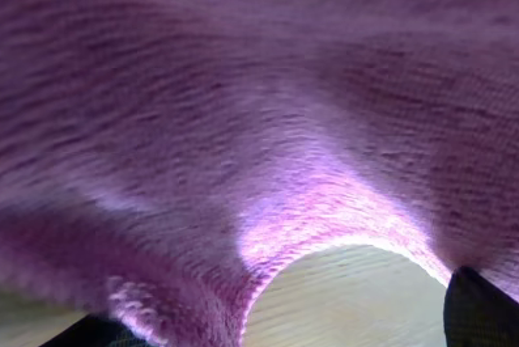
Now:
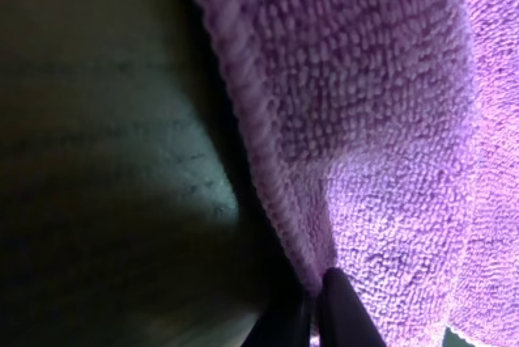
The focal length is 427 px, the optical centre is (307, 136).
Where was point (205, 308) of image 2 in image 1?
moved
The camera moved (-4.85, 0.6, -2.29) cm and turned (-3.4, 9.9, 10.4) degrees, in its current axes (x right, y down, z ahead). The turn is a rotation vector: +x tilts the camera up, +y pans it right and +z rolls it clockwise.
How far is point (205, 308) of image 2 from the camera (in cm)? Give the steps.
Match in image 1: it moved, so can't triangulate
Depth ≈ 7.3 cm
